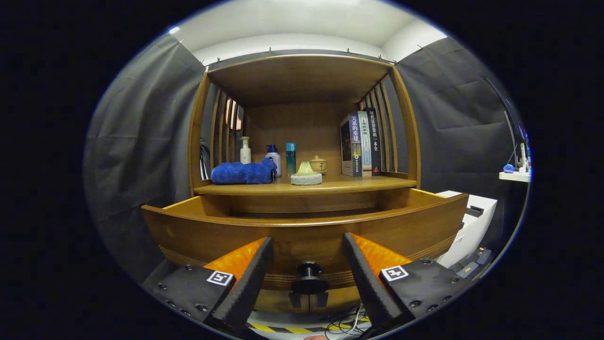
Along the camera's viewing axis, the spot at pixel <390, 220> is 152 millimetres out.
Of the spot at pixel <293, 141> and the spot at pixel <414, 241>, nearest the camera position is the spot at pixel <414, 241>.
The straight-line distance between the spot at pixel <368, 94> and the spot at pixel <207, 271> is 720 millimetres.
